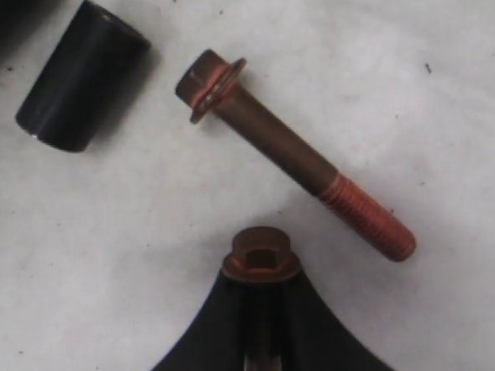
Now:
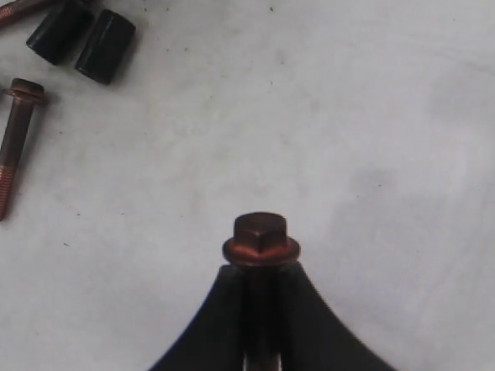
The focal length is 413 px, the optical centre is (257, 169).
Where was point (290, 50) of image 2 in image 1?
[449, 166]
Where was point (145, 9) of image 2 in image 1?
[180, 6]
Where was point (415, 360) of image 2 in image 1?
out of view
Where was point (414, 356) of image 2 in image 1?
out of view
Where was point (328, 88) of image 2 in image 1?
[493, 250]
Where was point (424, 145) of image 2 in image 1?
out of view
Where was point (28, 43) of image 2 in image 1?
out of view
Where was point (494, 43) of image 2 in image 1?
out of view
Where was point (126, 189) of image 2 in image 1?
[109, 334]
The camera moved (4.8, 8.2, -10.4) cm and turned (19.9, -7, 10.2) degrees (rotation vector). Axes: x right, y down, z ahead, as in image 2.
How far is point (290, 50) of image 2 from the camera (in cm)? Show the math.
Match in image 1: (449, 166)
Lens distortion: small
Without the rotation = (449, 166) rotated by (-19.9, 7, -10.2) degrees = (535, 275)
Parallax in x = 535 - 290 = 245 px
Pixels from centre = 535 - 257 = 278 px
Depth = (focal length * move right - pixels from centre * move ahead) / parallax = (413 * 4.8 - 278 * (-10.4)) / 245 = (1982.4 - (-2891.2)) / 245 = 4873.6 / 245 = 19.9 cm
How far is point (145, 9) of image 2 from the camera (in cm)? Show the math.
Match in image 1: (180, 6)
Lens distortion: small
Without the rotation = (180, 6) rotated by (-19.9, 7, -10.2) degrees = (222, 168)
Parallax in y = 168 - 9 = 159 px
Pixels from centre = 168 - 169 = -1 px
Depth = (focal length * move down - pixels from centre * move ahead) / parallax = (413 * 8.2 - (-1) * (-10.4)) / 159 = (3386.6 - 10.4) / 159 = 3376.2 / 159 = 21.2 cm
